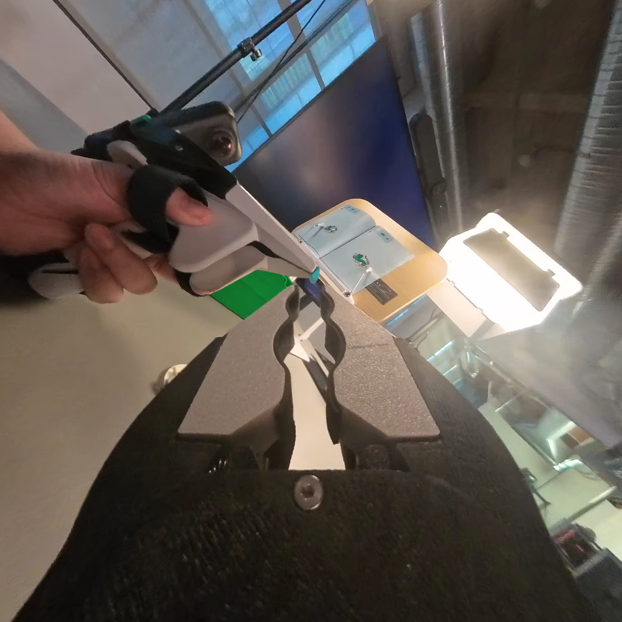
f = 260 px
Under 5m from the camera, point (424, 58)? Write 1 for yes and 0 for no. 1
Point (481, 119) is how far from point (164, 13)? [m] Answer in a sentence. The distance from point (164, 13) to point (481, 119) is 2.82m.
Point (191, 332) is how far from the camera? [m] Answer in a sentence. From the look of it, point (191, 332) is 0.28m from the camera.
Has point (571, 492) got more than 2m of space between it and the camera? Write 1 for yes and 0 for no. 1
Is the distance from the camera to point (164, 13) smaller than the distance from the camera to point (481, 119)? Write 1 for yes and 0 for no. 1
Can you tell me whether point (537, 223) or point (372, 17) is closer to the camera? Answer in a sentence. In the comparison between point (537, 223) and point (372, 17), the closer to the camera is point (372, 17).
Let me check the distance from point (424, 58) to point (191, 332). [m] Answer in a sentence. distance from point (424, 58) to point (191, 332) is roughly 2.98m
